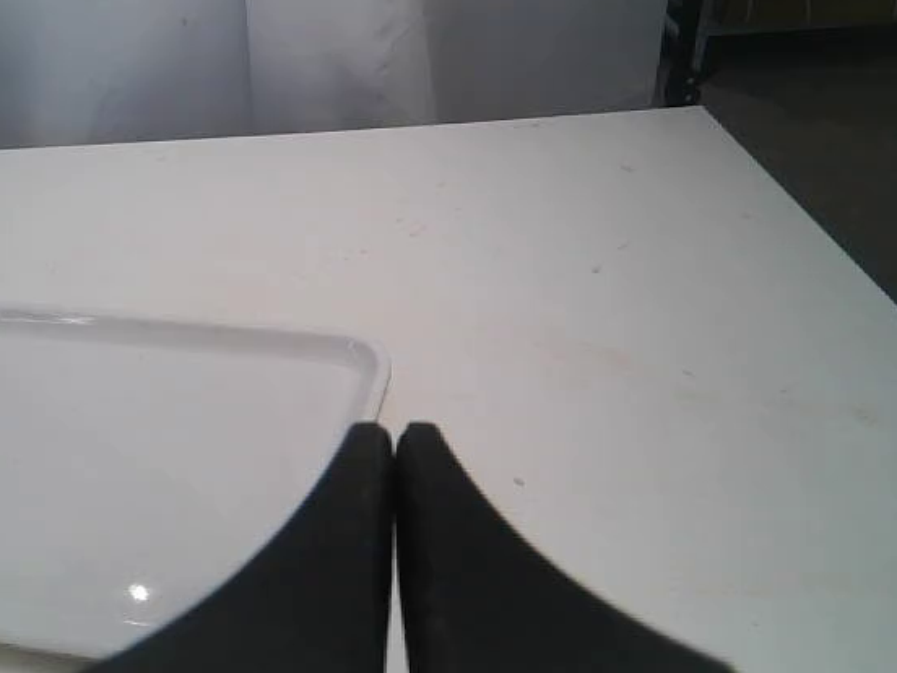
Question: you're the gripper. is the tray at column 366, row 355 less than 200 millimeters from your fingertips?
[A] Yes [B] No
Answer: B

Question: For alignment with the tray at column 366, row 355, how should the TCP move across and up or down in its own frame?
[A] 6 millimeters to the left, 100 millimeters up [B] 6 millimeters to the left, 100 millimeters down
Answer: B

